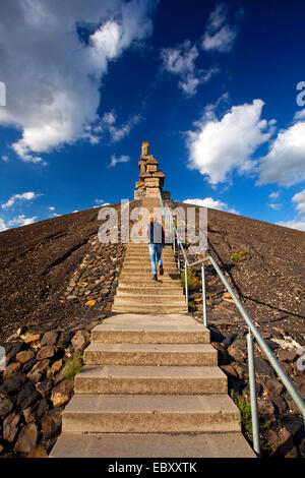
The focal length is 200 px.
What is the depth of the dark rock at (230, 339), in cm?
349.0
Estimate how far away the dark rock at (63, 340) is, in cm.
334.8
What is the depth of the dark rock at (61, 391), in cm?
258.0
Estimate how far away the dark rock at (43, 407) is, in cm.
245.9
